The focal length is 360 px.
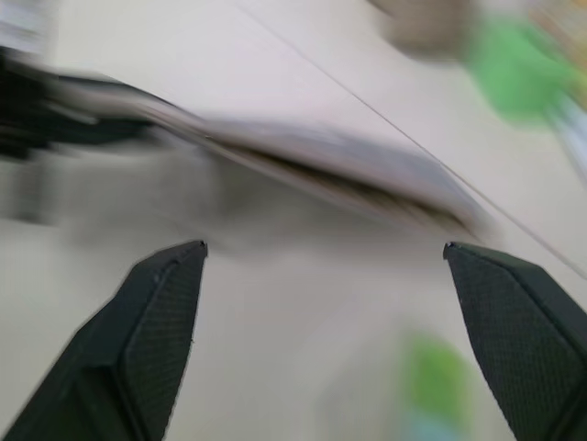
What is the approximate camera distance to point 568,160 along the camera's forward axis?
1.045ft

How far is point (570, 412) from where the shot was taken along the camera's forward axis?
0.199 ft

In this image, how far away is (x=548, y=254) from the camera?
246 mm

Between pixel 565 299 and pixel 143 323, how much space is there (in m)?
0.077

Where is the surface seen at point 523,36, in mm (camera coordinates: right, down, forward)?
(236, -186, 361)

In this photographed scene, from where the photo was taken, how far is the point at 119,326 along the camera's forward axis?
0.061 meters

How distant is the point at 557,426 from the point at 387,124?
0.296 metres

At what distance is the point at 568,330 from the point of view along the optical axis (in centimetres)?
6.0

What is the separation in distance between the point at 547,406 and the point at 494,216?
0.751 feet

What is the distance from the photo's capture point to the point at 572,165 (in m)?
0.314

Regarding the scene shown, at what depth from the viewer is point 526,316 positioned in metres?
0.068

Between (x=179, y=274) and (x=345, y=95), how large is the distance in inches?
12.30

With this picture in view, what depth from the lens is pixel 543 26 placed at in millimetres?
367

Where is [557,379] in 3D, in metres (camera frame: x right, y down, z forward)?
(0.045, 0.027, 0.060)

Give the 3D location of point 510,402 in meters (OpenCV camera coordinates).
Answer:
(0.045, 0.037, 0.073)

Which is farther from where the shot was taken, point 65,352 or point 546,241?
point 546,241

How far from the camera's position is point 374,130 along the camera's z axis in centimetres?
31.9

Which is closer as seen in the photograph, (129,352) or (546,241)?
(129,352)

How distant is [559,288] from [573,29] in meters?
0.416

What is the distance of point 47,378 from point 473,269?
9.1cm
